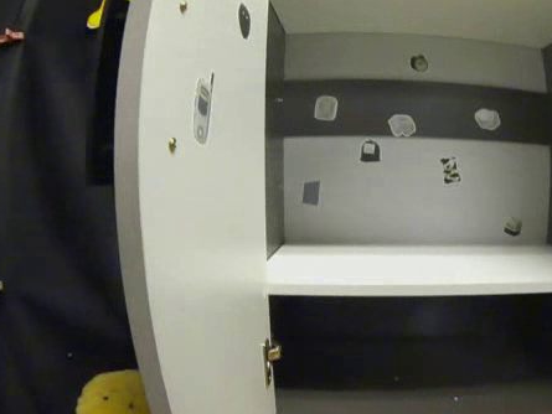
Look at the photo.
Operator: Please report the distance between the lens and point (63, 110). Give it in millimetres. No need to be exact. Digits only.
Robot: 821
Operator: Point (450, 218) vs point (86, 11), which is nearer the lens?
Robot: point (450, 218)
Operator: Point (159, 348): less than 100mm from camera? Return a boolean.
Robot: false
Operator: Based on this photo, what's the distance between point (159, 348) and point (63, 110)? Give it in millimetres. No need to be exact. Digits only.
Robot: 851
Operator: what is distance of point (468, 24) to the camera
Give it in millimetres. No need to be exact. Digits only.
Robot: 541
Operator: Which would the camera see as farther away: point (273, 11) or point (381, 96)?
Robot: point (381, 96)
